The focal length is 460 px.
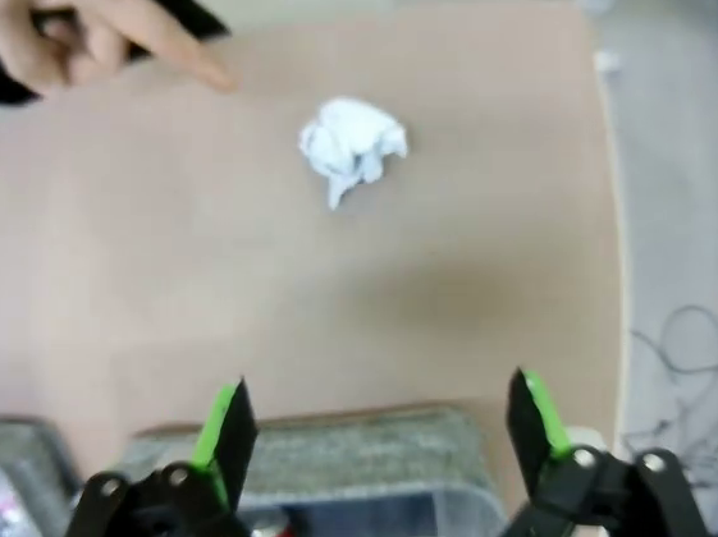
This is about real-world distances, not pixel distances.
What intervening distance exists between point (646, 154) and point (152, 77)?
4.123 ft

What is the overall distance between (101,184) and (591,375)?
0.381 metres

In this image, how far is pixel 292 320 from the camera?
12.17 inches

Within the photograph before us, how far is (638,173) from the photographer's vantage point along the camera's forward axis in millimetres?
1113

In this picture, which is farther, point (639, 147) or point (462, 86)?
point (639, 147)

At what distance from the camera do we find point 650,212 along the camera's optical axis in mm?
1122

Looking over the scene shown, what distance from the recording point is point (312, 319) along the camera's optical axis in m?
0.308

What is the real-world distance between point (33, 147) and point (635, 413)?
4.932ft

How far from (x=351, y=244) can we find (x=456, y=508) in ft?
0.670

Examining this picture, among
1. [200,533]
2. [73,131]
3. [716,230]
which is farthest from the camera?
[716,230]

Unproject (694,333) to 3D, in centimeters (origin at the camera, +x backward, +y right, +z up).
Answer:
(-114.0, 100.3, -19.3)

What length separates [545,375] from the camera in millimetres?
298

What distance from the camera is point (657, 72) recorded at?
107.0 cm

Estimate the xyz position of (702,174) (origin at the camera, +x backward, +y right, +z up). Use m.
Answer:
(-1.091, 1.003, 0.274)

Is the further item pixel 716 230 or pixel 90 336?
pixel 716 230

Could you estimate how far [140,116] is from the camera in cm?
30.3

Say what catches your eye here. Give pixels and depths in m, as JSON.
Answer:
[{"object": "crumpled paper ball", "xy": [353, 146], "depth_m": 0.265}]

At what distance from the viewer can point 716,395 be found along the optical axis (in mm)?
1145
